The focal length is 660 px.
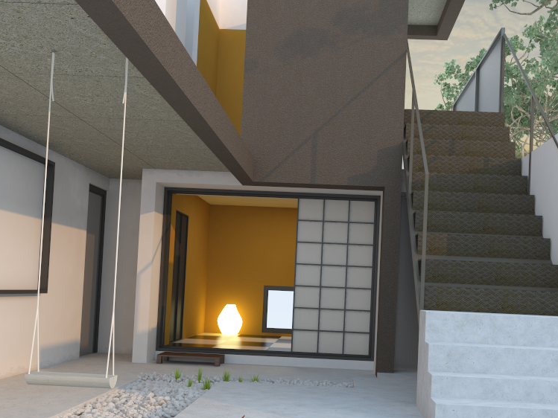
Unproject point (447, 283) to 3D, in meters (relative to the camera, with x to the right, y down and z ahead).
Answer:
(1.35, 0.60, 5.16)

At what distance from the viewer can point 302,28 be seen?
731 centimetres

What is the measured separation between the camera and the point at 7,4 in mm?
3245

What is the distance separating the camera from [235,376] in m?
6.50

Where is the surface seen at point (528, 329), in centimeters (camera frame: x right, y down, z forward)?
(176, 85, 451)

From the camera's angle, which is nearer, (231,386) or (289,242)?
(231,386)

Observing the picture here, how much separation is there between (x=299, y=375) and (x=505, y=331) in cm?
275

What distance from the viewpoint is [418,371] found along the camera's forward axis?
4.82 meters

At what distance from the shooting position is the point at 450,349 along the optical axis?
171 inches

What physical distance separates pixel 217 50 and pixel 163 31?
7634 millimetres

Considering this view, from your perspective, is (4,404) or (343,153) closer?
(4,404)

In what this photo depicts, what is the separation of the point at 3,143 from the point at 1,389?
6.60 ft

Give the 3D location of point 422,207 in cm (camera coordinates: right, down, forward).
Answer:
(132, -1, 601)

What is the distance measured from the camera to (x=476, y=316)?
4553 millimetres

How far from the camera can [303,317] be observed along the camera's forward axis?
7701mm

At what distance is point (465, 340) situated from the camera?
4.54 metres

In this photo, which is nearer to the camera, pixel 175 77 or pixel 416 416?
pixel 175 77

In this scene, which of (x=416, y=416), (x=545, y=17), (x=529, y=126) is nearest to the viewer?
(x=416, y=416)

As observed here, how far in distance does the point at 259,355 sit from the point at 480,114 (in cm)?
370

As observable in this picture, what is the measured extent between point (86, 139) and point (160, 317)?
248 centimetres

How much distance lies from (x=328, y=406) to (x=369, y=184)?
297cm

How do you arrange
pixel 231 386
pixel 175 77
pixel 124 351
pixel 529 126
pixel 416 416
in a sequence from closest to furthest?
pixel 175 77 < pixel 416 416 < pixel 231 386 < pixel 124 351 < pixel 529 126

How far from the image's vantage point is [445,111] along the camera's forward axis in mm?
7320
